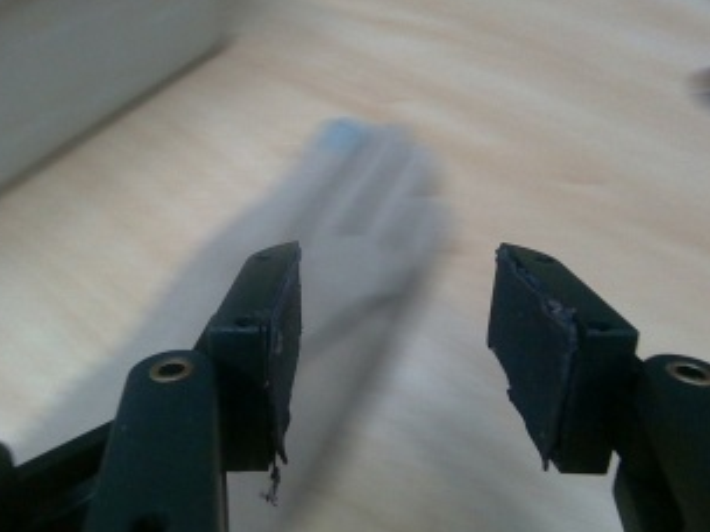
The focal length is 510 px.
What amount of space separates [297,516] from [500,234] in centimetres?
12.8

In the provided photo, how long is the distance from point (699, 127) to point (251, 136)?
8.32 inches

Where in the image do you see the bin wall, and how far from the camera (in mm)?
(29, 89), 205 mm

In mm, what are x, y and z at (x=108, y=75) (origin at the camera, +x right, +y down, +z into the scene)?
(-114, -88, 232)

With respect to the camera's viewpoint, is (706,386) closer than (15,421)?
Yes

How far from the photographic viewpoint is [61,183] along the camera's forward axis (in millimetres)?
226

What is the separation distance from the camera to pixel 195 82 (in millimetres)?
264

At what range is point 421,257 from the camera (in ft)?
0.653

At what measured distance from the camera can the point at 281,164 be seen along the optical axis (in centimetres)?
23.0

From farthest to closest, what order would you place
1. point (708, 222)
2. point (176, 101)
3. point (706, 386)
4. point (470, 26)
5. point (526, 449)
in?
1. point (470, 26)
2. point (176, 101)
3. point (708, 222)
4. point (526, 449)
5. point (706, 386)

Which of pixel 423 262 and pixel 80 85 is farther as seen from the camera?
pixel 80 85

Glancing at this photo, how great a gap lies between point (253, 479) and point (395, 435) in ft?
0.150

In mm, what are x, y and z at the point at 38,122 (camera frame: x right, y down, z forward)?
(-138, -63, 217)

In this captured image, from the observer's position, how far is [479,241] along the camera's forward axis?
203 mm

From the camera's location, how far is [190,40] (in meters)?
0.259

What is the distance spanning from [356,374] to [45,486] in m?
0.118

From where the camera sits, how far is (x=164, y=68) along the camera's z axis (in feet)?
0.837

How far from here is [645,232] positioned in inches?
8.03
